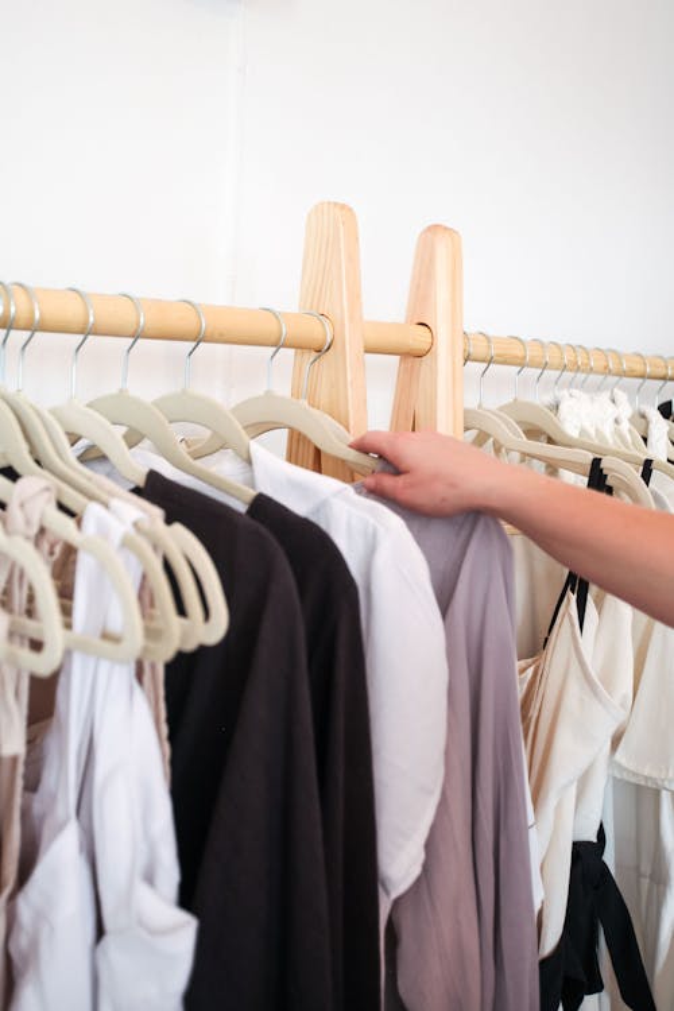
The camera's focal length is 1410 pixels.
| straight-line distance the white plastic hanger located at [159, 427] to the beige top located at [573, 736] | 0.53 meters. |
